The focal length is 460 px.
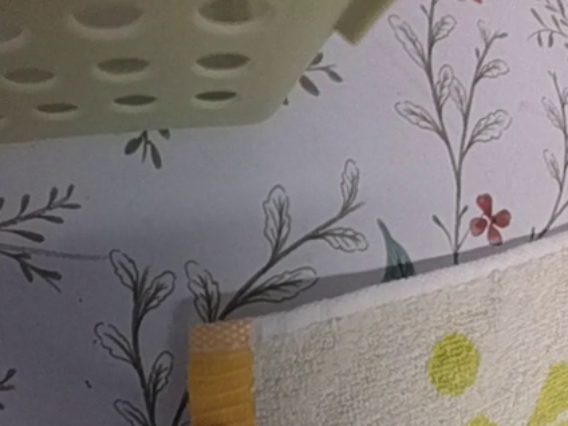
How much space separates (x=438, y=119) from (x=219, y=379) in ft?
0.282

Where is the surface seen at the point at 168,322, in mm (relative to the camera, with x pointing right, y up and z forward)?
(-25, -24, 96)

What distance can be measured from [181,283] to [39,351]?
0.120 feet

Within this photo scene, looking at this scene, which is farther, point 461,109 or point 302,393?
point 461,109

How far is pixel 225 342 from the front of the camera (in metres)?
0.087

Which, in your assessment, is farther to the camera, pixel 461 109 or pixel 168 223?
pixel 461 109

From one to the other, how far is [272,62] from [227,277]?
5.1 centimetres

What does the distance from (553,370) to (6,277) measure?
0.483ft

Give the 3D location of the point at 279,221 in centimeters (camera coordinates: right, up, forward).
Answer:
(-0.1, -0.2, 10.4)

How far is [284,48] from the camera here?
0.063 metres

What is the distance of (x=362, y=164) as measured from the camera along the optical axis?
4.36 inches

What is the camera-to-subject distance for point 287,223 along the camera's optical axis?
105 millimetres

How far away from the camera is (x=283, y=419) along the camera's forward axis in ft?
0.309

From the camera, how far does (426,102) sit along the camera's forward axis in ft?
0.385

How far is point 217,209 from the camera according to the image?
102 millimetres

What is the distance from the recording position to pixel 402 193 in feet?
0.367

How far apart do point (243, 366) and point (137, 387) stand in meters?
0.026

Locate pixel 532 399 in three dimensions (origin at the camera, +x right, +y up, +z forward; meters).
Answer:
(0.072, -0.051, 0.109)

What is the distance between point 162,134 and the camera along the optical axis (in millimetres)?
102

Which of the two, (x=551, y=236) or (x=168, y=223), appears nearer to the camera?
(x=168, y=223)

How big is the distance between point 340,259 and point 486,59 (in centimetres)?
7.8
